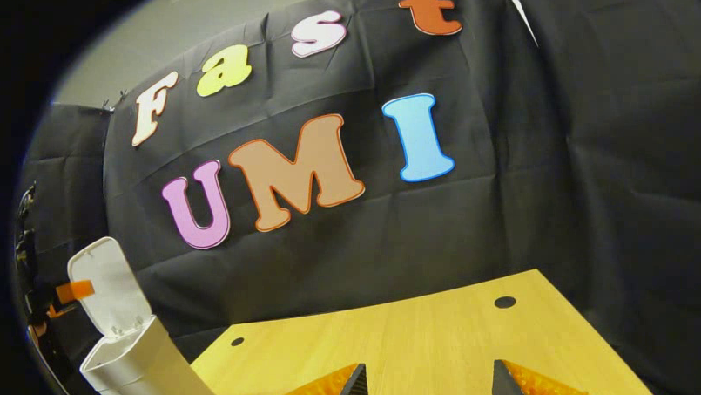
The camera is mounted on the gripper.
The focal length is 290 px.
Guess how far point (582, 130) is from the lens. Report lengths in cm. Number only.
68.4

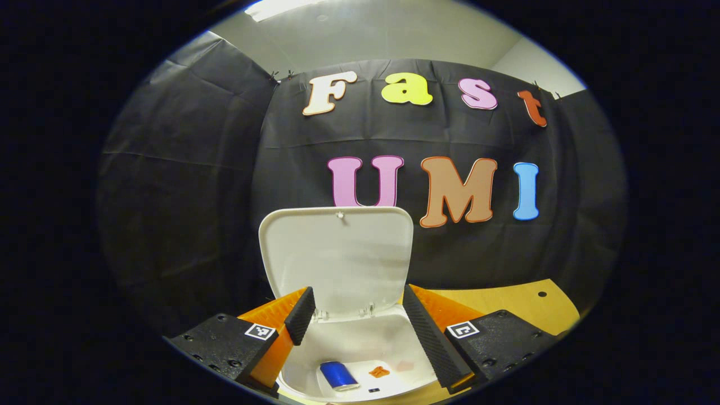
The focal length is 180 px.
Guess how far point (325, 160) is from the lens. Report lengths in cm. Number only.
72.8

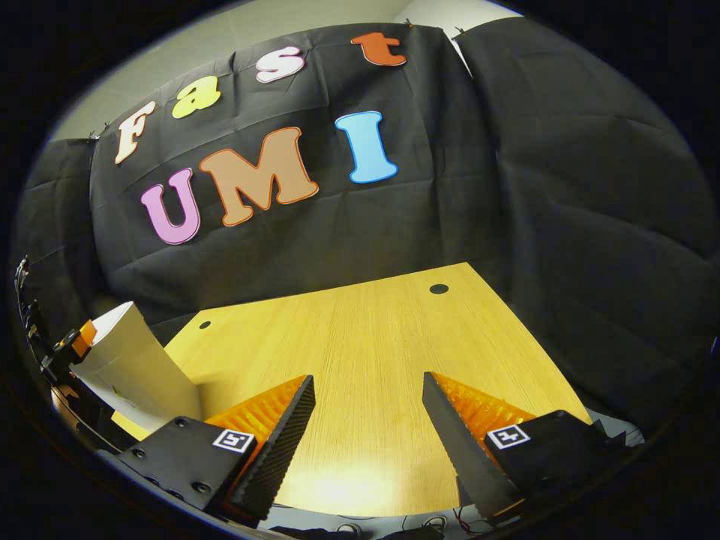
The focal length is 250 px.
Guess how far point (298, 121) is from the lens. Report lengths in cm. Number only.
69.6

